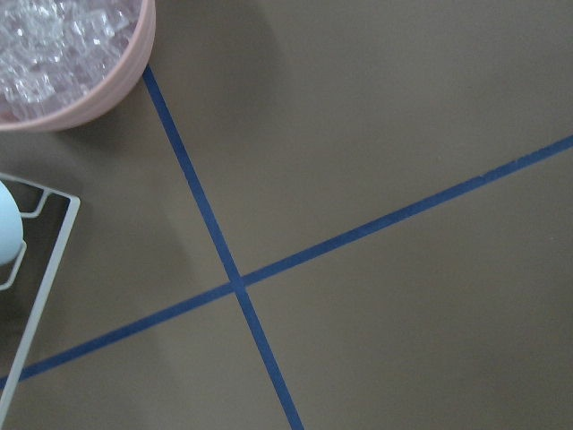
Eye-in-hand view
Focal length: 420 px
Question: Estimate the true distance between the surface at (303, 167) and the surface at (252, 387). I need it in inches. Reply in plain English.
Answer: About 7.7 in, straight-line.

Question: What's the distance to the surface at (303, 167) from the camera position, in inches? Reply in plain English.
Answer: I'd say 14.4 in.

Question: What's the range from the camera to the surface at (270, 69), in inches? Reply in plain English.
Answer: Maybe 14.5 in.

Question: Estimate how far the surface at (166, 98) lies from the surface at (450, 375) in the physical scene. I need it in inches. Reply in plain English.
Answer: Around 13.6 in.

Question: does the camera sit more than 8 in from the surface at (166, 98)
(Y/N)
Answer: Y

Question: Estimate the distance from the camera to the surface at (466, 165). I need it in inches. Reply in plain English.
Answer: Depth: 14.3 in.

Question: How far back from the lens is the surface at (252, 387), in inches? Reply in plain English.
Answer: I'd estimate 14.1 in.

